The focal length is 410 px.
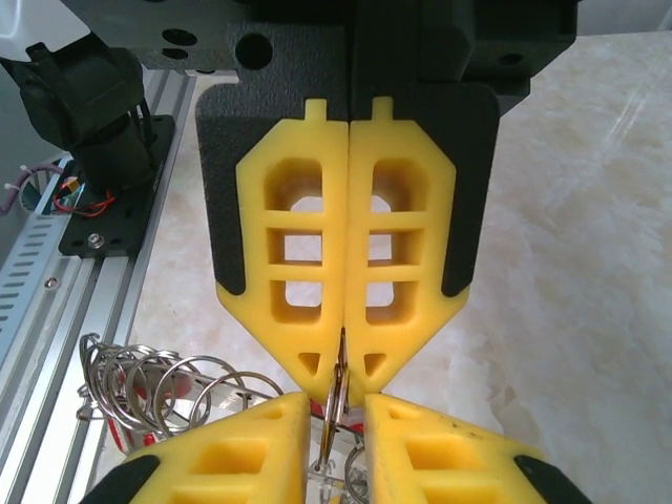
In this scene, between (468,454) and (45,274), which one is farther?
(45,274)

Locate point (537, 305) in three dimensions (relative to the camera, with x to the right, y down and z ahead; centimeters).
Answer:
(16.1, 3.9, 32.9)

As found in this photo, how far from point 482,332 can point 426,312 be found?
0.833 ft

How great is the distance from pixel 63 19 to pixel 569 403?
44.5 cm

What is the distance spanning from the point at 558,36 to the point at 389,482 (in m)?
0.096

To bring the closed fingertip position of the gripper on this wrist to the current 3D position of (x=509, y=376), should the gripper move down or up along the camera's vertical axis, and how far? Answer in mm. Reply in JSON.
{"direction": "down", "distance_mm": 51}

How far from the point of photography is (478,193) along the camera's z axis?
0.076 m

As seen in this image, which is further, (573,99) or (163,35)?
(573,99)

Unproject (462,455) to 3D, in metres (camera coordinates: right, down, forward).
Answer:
(0.021, 0.034, 0.069)

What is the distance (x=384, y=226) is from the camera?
0.078 meters

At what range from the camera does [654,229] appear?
373 mm

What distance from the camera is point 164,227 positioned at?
0.386m

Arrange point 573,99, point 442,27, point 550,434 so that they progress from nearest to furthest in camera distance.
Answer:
point 442,27 → point 550,434 → point 573,99

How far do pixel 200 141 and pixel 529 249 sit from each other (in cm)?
35.0

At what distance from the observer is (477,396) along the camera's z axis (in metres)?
0.287

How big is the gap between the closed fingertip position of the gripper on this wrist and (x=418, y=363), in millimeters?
222

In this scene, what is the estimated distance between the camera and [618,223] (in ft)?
1.241

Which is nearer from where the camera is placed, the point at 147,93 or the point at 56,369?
the point at 56,369

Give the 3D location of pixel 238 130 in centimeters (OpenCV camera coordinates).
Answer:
(-1.7, -2.2, 7.1)

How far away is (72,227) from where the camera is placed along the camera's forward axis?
14.85 inches

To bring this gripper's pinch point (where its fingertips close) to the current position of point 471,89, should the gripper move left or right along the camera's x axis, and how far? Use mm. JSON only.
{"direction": "right", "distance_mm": 22}

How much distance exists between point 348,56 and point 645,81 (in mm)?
623

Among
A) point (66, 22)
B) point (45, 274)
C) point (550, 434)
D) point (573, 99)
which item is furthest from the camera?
point (573, 99)

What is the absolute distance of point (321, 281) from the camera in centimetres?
8.2

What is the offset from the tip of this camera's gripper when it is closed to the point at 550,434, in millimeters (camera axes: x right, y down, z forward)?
(141, 82, 178)

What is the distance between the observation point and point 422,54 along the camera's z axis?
0.223 feet

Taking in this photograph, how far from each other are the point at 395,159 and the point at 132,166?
38.3 centimetres
